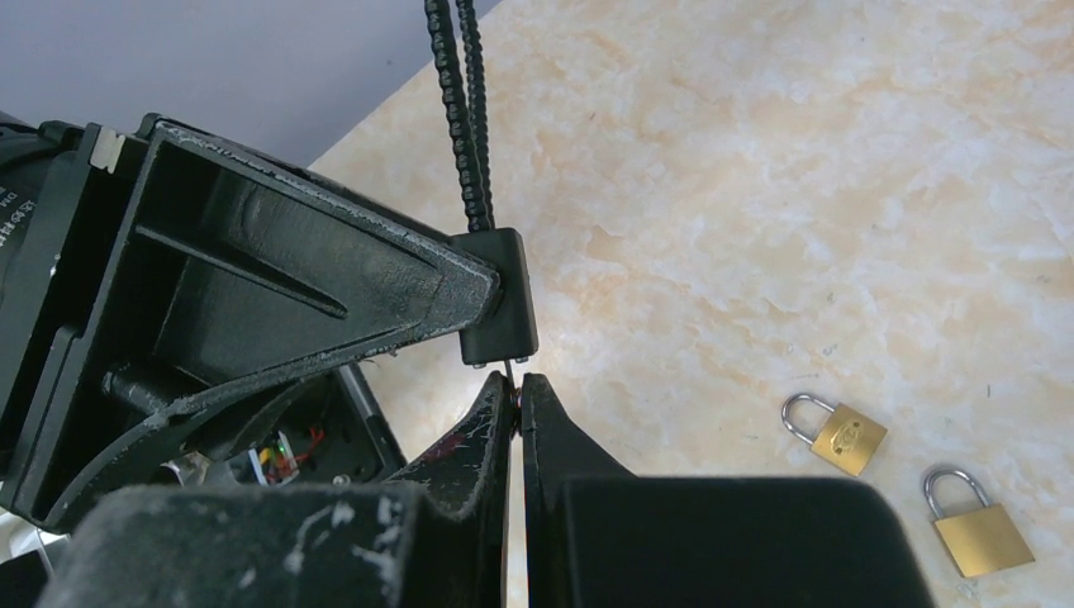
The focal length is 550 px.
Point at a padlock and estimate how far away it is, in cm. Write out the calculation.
Location: (985, 545)
Edge pixels: (941, 540), (1000, 505)
Size in pixels = sqrt((1000 - 941)**2 + (540 - 505)**2) = 69 px
Real size ~ 3.8 cm
Distance from the camera = focal length * real size / size in pixels = 550 * 3.8 / 69 = 30.3 cm
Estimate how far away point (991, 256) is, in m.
0.362
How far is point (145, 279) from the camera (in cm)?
12.7
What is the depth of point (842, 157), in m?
0.419
